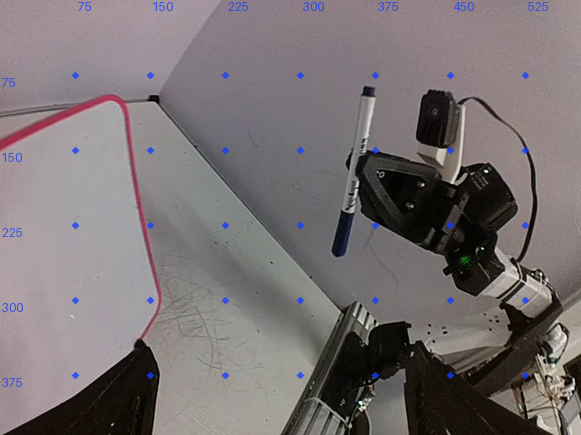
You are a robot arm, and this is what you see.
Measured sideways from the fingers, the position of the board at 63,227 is 16.6 cm to the left.
